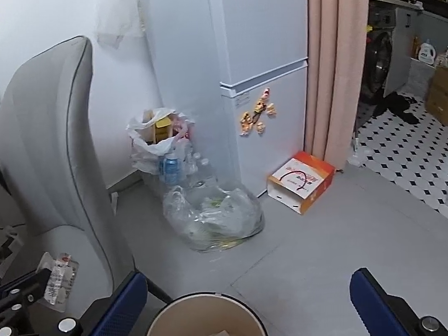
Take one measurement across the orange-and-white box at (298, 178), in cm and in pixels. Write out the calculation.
Physical span ≈ 22.1 cm
Edges: (283, 164), (318, 197)
Span in the image = √((318 − 283)² + (197 − 164)²) = 48 px
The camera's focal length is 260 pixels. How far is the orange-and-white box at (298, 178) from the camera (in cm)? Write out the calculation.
Depth = focal length × physical span / span in the image = 260 × 22.1 / 48 = 119.7 cm
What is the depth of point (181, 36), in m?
0.754
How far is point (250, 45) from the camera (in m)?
0.719
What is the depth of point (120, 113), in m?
1.082
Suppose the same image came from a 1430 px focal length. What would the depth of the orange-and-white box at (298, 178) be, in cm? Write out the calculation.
Depth = focal length × physical span / span in the image = 1430 × 22.1 / 48 = 658.4 cm
